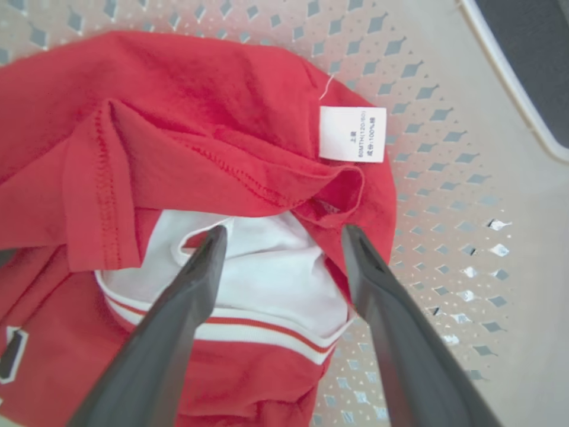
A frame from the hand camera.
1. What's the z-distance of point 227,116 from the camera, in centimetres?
It's roughly 13.6 cm from the lens.
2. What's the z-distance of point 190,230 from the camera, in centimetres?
It's roughly 12.4 cm from the lens.
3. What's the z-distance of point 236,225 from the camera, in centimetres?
It's roughly 13.1 cm from the lens.
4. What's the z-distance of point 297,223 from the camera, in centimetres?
It's roughly 14.2 cm from the lens.
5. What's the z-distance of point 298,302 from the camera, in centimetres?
It's roughly 13.8 cm from the lens.
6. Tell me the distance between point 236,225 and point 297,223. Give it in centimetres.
~3.0 cm
